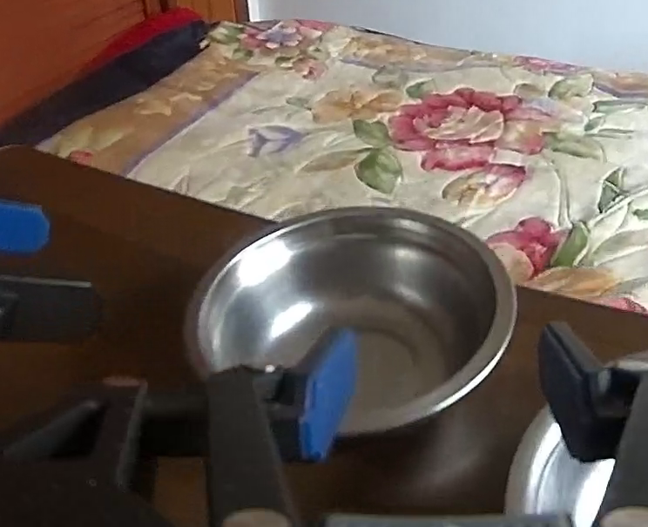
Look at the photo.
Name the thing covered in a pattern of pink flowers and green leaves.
A bed cover

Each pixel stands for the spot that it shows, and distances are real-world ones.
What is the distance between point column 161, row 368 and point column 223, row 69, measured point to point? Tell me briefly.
About 98.4 cm.

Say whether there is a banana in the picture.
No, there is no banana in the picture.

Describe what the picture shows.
A shiny metal bowl sits on a dark brown table beside a bed with a floral cover, with black and blue gripper parts in the foreground and another shiny metal object partly visible at the lower right.

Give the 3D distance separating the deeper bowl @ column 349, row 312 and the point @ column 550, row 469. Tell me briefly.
Roughly 14.0 cm.

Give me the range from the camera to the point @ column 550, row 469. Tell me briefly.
I'd say 16.2 cm.

